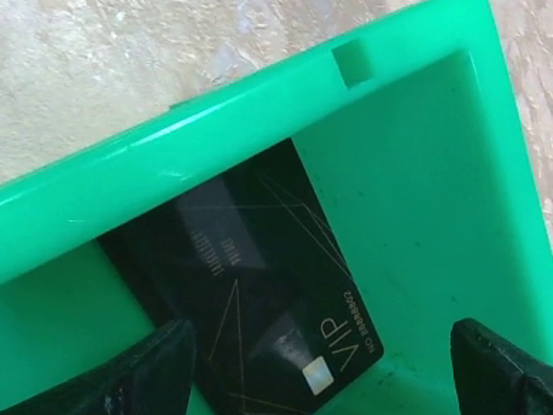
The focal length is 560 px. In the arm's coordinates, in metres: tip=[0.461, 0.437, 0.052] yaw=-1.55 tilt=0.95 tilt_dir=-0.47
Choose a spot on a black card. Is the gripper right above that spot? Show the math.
Black card: at (239, 256)
Where the gripper would land: (277, 316)
Error right in the picture ~ -0.012 m
Error up in the picture ~ 0.018 m
Picture right, in the arm's axes = (cos(yaw), sin(yaw)) = (cos(-1.55), sin(-1.55)) = (0.021, -1.000)
Picture up, in the arm's axes = (-sin(yaw), cos(yaw)) = (1.000, 0.021)
Move = error right * picture right + error up * picture up = -0.012 * (0.021, -1.000) + 0.018 * (1.000, 0.021) = (0.018, 0.012) m
Goal = tip + move = (0.461, 0.437) + (0.018, 0.012) = (0.479, 0.449) m
Length of the move = sqrt(0.018**2 + 0.012**2) = 0.022 m
Lined up (within 0.02 m)? 0.022 >= 0.02, so no
